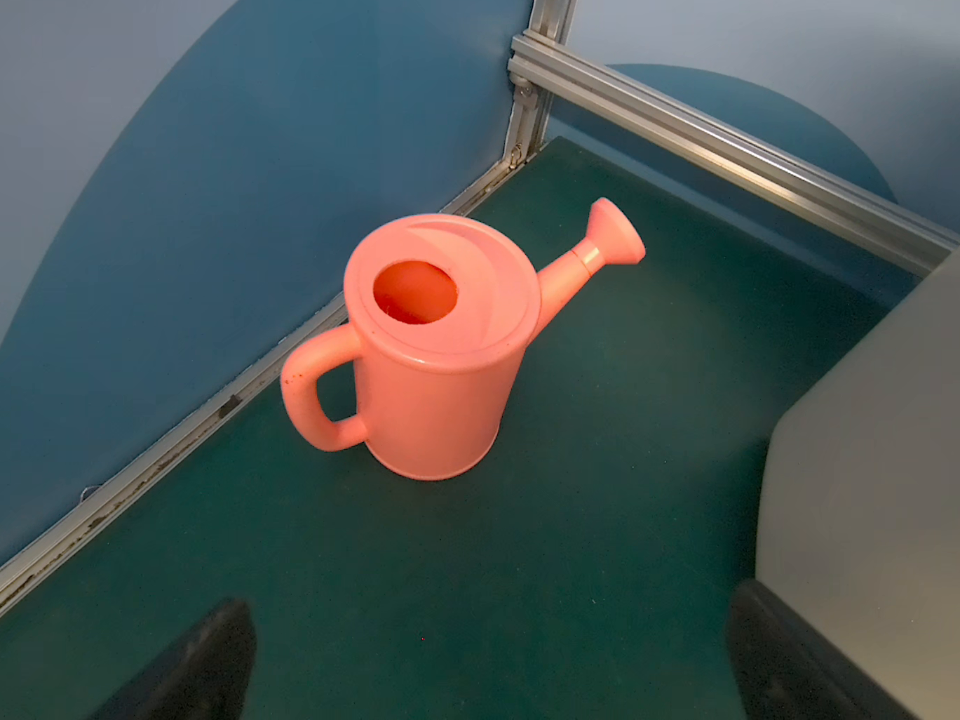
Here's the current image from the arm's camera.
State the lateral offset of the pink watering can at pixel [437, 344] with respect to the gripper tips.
1.7 cm to the left
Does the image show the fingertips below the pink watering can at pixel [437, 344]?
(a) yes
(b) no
a
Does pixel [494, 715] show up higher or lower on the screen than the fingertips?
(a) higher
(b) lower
b
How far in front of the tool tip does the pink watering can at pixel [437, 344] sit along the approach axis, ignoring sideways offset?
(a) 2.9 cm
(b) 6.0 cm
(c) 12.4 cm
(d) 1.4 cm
c
